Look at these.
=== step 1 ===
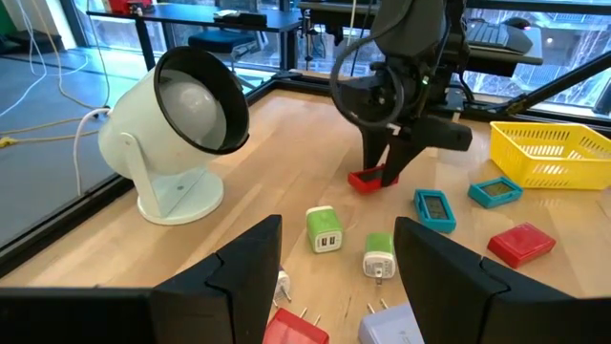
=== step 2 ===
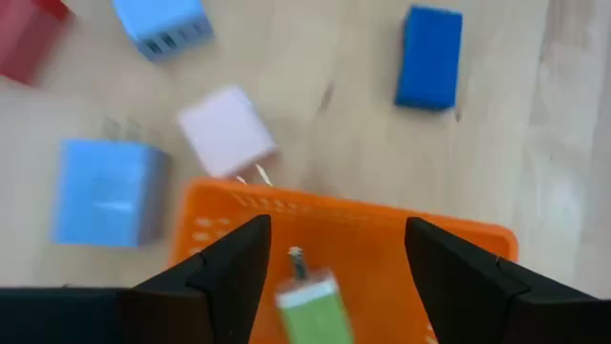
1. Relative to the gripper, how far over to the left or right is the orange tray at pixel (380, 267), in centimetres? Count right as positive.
+3.4
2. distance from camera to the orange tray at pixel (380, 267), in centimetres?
19.1
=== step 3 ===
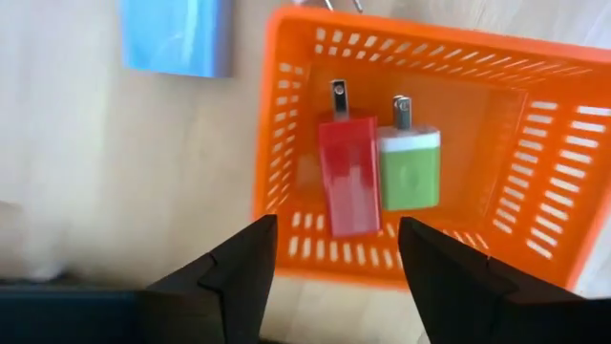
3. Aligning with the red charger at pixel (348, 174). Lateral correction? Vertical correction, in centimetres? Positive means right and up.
+0.8, +0.8
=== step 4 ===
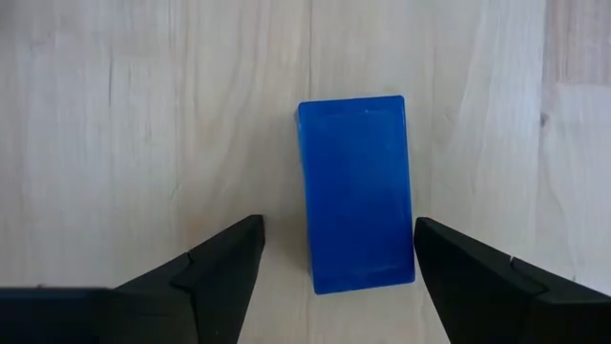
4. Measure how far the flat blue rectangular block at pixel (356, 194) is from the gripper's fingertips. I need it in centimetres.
2.0
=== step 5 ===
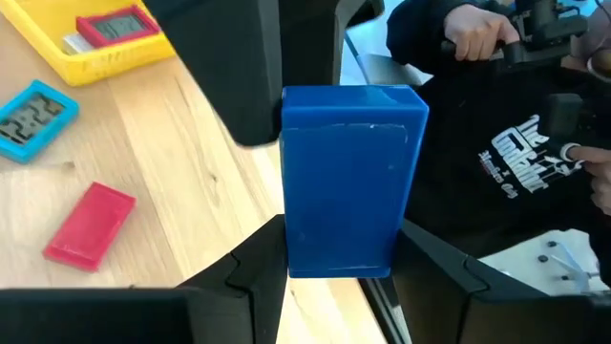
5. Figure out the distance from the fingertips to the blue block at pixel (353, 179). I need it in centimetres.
3.4
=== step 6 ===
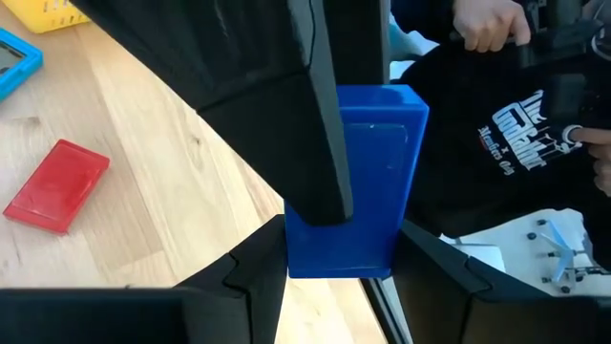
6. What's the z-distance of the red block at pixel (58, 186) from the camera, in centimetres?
21.2
